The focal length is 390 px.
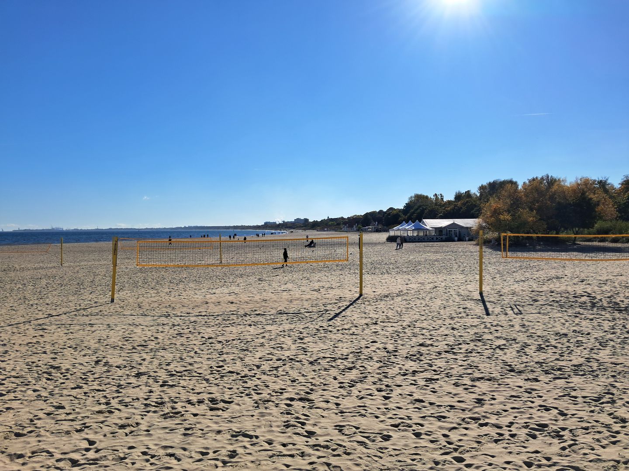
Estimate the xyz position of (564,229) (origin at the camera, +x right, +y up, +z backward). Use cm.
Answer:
(2359, 56, -3666)

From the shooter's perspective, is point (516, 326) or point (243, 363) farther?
point (516, 326)

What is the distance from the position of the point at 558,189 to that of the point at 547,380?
3187 cm

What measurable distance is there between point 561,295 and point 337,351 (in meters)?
6.76

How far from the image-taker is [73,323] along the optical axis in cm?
752

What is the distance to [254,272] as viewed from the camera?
15711 mm

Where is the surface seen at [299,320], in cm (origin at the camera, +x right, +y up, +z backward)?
(-30, -170, -771)

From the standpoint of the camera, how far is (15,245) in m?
51.0

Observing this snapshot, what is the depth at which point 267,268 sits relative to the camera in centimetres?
1742

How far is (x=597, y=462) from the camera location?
2.94m

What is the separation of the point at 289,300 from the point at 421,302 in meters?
3.19

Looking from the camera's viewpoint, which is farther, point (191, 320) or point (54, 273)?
point (54, 273)

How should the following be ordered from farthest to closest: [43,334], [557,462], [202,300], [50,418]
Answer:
[202,300]
[43,334]
[50,418]
[557,462]

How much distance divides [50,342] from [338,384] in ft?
15.9

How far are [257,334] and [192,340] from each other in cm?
108

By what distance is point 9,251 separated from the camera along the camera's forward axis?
35.8m

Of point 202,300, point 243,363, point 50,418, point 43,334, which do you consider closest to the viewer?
point 50,418

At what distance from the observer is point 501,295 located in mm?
9625

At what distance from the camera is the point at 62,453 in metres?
3.14

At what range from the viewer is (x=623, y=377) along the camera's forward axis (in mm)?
4539

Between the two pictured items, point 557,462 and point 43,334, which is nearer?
point 557,462

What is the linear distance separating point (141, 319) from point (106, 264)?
15.1 metres

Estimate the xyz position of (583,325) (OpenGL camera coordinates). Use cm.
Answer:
(473, -159, -682)
